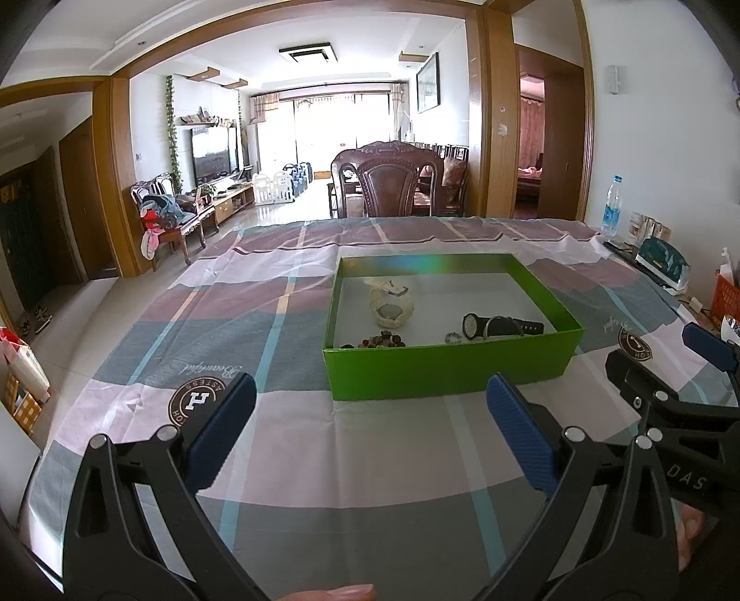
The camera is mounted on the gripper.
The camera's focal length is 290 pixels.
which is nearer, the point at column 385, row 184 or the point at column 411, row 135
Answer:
The point at column 385, row 184 is in front.
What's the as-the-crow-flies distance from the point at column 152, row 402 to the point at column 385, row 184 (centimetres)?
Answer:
About 103.6 centimeters, straight-line.
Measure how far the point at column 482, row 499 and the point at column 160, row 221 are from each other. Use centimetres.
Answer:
Looks like 316.5 centimeters.
